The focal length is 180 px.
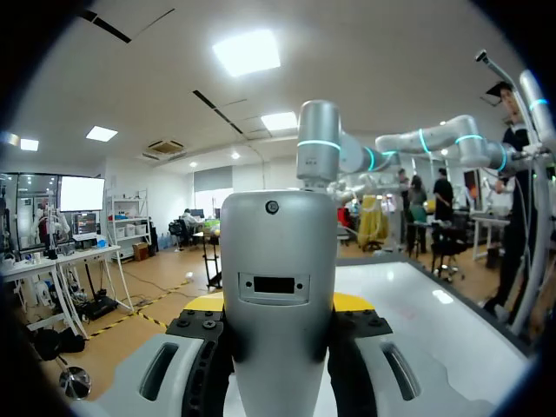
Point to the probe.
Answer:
(278,296)

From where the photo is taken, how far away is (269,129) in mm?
3386

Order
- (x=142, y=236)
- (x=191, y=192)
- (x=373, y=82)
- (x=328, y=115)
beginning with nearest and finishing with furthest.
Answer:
(x=328, y=115)
(x=373, y=82)
(x=142, y=236)
(x=191, y=192)

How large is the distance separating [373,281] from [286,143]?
4.11 metres

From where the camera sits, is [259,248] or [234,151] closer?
[259,248]

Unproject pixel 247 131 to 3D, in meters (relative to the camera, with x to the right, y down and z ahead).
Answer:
(-0.727, -1.728, 3.483)

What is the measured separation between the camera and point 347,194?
5.254ft

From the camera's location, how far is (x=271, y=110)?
2.72 meters

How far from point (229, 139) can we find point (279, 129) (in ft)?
3.87

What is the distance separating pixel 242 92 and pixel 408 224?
291.1 cm

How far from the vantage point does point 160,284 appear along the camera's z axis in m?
2.14

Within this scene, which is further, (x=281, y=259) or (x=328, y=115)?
(x=328, y=115)

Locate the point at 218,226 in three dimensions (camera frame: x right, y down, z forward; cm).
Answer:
(-79.7, 14.0, 220.2)

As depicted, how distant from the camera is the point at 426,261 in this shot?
7.532 ft

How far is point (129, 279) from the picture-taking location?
6.925ft

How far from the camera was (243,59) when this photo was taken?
1.34 m

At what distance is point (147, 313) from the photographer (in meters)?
1.34

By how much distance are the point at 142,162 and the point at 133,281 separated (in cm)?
333.0
